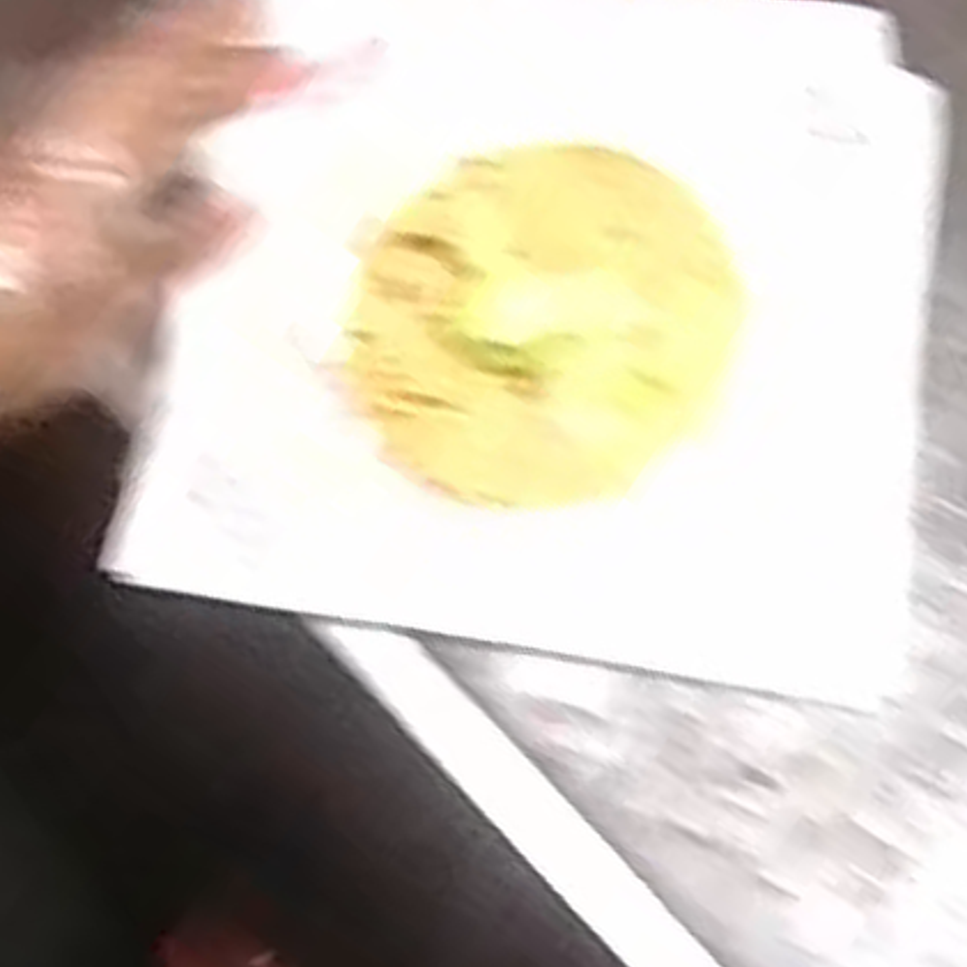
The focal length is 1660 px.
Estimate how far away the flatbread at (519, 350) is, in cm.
58.9
